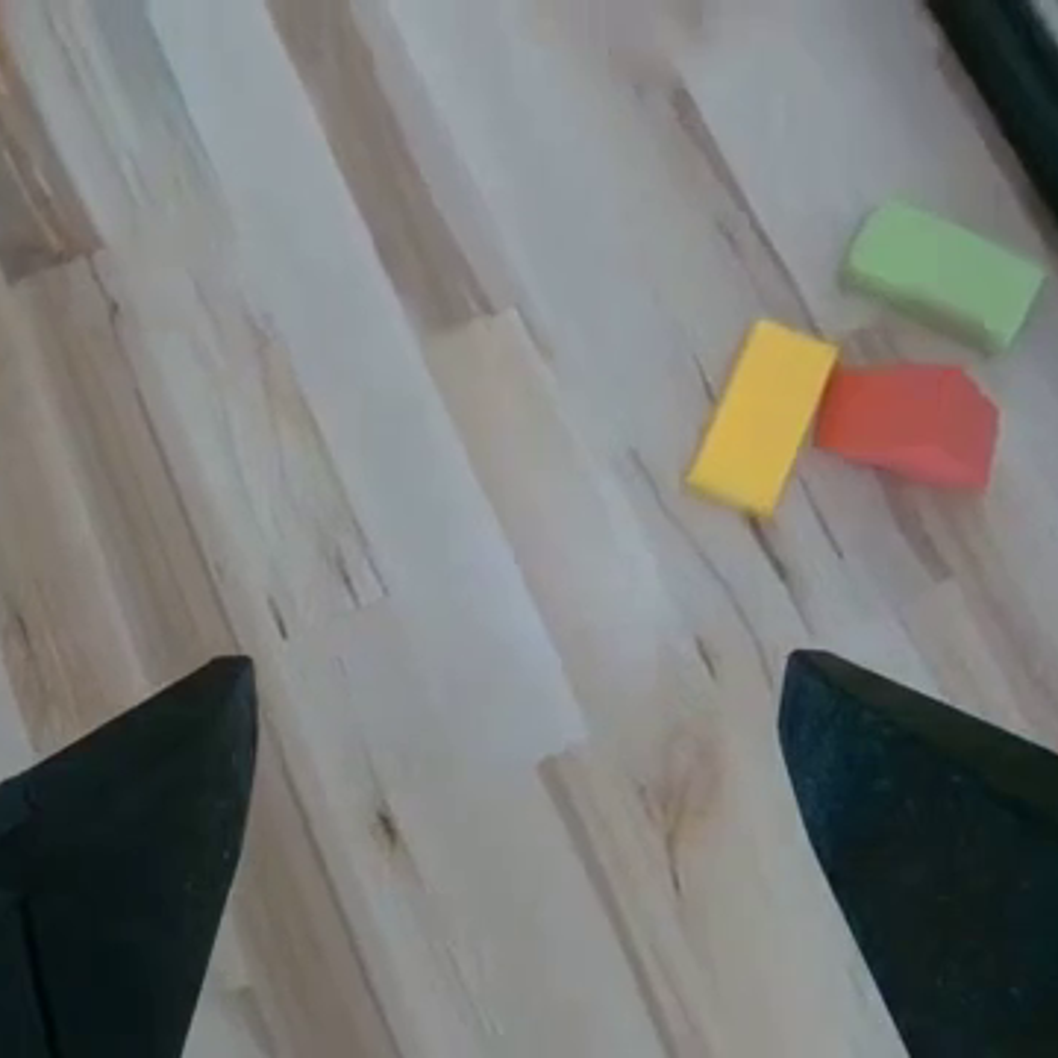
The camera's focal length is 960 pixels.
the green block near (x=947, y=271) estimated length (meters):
0.062
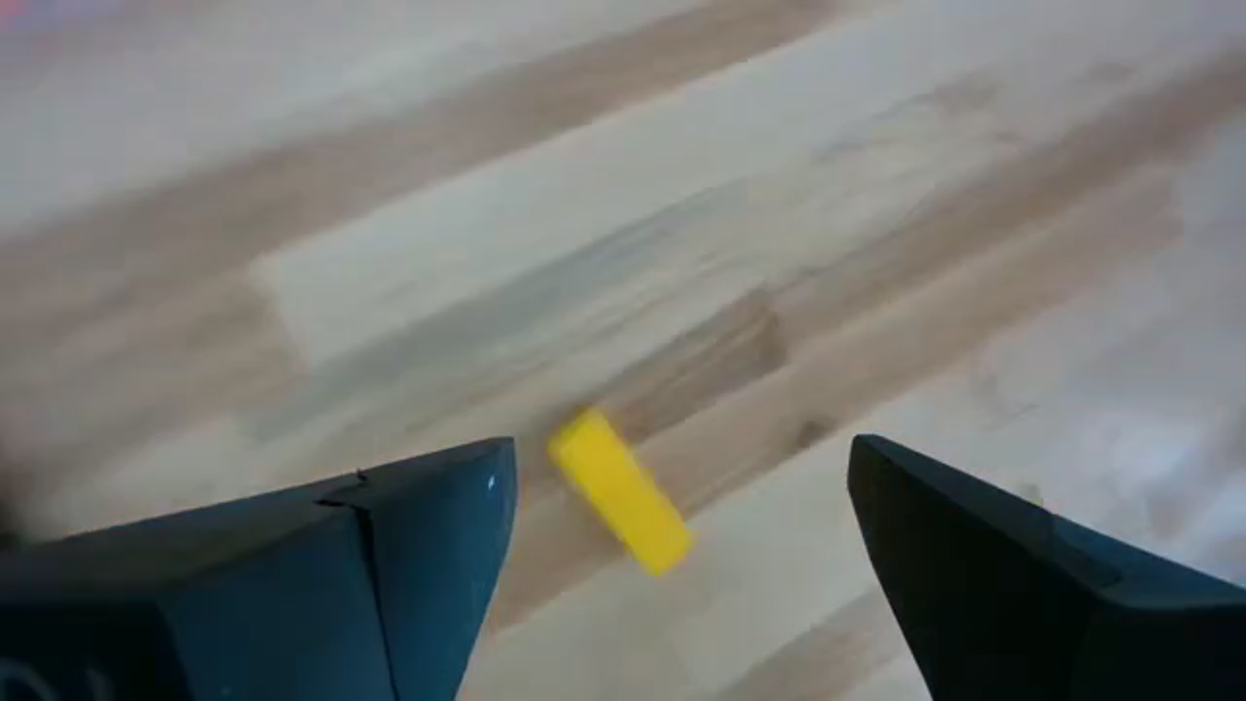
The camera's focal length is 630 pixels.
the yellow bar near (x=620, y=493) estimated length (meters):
0.079
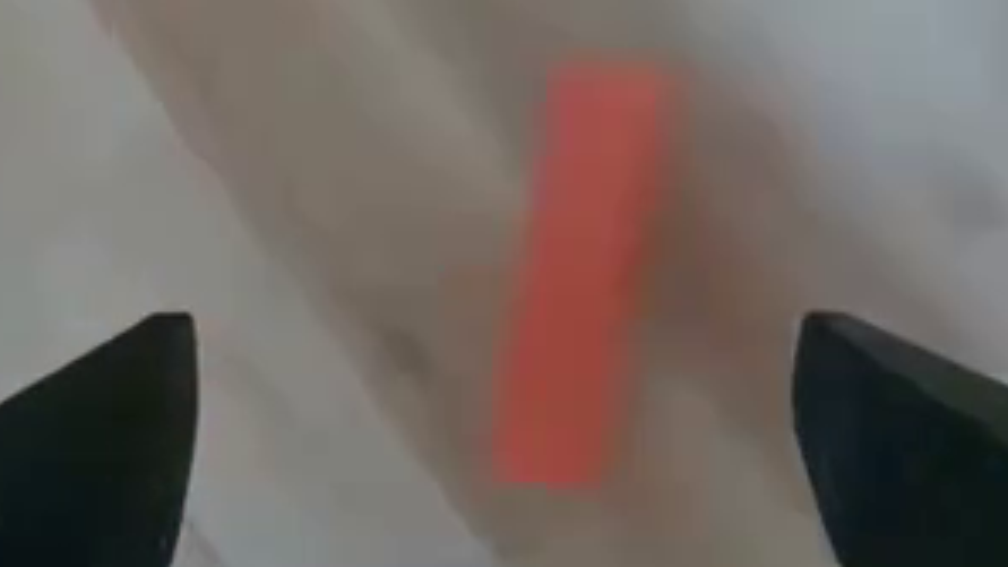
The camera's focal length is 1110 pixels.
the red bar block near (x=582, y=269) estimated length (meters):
0.060
